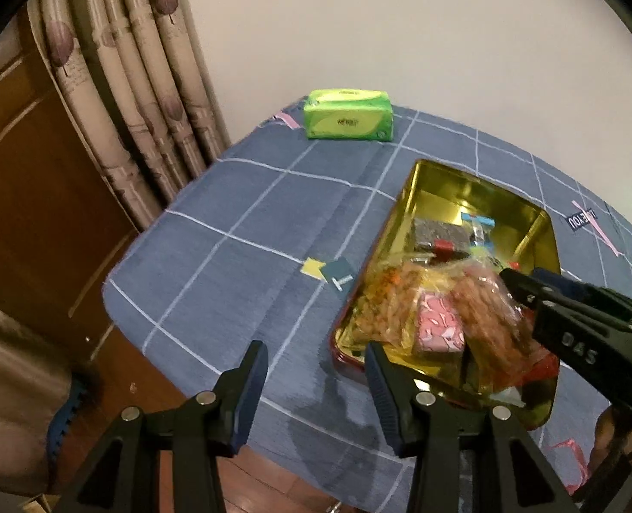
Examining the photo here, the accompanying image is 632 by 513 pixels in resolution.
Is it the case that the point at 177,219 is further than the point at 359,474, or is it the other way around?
the point at 177,219

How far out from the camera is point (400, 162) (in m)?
0.340

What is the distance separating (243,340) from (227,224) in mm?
142

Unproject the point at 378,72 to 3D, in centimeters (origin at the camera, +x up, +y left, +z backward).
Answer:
(37.9, -12.6, -43.8)

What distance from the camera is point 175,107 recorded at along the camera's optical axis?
59.2 cm

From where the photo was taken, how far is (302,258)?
9.98 inches

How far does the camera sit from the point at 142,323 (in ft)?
0.733

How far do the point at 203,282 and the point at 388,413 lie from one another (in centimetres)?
22.3

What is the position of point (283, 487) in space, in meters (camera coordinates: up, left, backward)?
(-0.582, 0.083, -0.478)

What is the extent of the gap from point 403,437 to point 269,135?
1.494 ft

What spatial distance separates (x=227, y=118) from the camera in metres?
0.736

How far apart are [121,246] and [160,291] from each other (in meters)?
0.744

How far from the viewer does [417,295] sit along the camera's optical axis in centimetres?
18.4

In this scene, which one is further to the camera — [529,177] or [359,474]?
[529,177]

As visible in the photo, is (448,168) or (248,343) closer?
(248,343)

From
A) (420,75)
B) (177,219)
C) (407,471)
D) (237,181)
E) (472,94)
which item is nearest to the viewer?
(407,471)

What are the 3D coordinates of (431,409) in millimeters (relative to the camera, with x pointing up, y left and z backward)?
(-45, -35, -64)

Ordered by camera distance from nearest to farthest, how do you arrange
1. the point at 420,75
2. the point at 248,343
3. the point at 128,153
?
the point at 248,343 → the point at 420,75 → the point at 128,153

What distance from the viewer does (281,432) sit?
0.529ft

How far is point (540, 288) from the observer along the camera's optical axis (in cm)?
11.3

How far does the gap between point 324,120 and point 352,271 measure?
0.827 feet

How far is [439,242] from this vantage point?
22.1 cm

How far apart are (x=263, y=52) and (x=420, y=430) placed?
728 mm
